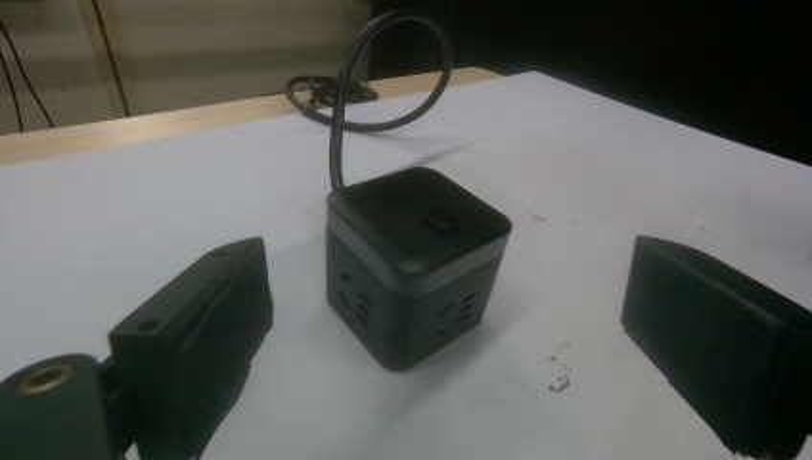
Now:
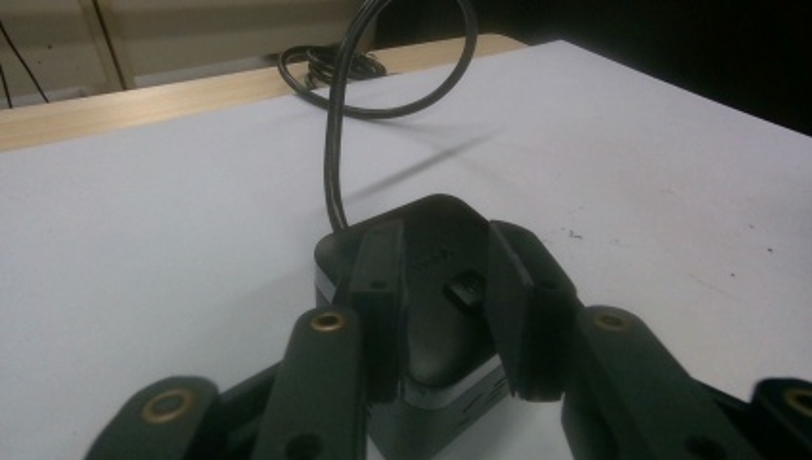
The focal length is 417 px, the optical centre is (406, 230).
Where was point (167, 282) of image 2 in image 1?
[202, 248]
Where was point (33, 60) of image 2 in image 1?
[48, 100]
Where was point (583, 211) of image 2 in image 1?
[546, 201]
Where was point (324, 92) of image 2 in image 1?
[327, 111]
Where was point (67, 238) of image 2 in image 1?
[118, 217]
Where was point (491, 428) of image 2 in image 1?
[464, 347]
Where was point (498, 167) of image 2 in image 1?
[475, 168]
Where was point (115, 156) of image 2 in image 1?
[152, 158]
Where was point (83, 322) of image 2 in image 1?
[137, 274]
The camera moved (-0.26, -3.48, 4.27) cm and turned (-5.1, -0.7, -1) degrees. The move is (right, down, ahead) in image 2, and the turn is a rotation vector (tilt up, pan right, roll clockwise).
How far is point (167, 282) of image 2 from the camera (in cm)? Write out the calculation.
In image 1: (202, 248)
Lens distortion: small
With the camera's turn undone = (202, 248) rotated by (5.1, 0.7, 1) degrees = (208, 207)
Disparity in y = 207 - 282 = -75 px
Pixels from centre = 207 - 230 = -23 px
Depth = (focal length · move down - pixels from centre · move ahead) / disparity = (417 · (-3.48) - (-23) · 4.27) / (-75) = (-1451.16 - (-98.21)) / (-75) = -1352.95 / (-75) = 18.0 cm
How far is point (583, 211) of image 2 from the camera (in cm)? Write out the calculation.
In image 1: (546, 201)
Lens distortion: small
With the camera's turn undone = (546, 201) rotated by (5.1, 0.7, 1) degrees = (554, 166)
Disparity in y = 166 - 211 = -45 px
Pixels from centre = 166 - 230 = -64 px
Depth = (focal length · move down - pixels from centre · move ahead) / disparity = (417 · (-3.48) - (-64) · 4.27) / (-45) = (-1451.16 - (-273.28)) / (-45) = -1177.88 / (-45) = 26.2 cm
